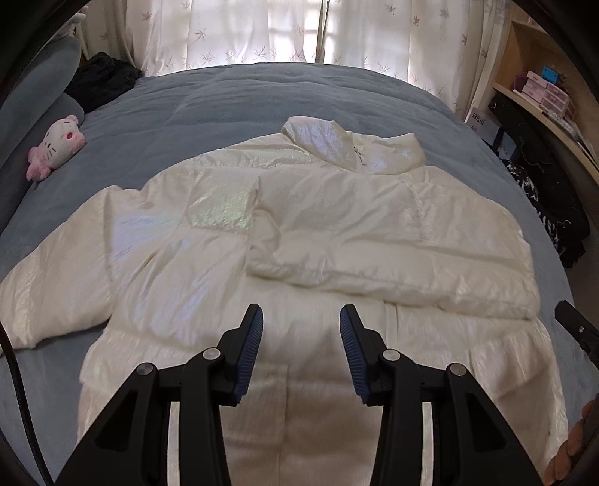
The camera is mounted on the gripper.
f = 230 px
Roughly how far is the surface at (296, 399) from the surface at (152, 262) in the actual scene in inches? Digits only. 7.0
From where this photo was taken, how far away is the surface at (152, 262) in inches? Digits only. 7.7
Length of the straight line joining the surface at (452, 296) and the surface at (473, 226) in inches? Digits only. 4.6
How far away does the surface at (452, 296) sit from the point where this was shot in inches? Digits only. 7.5
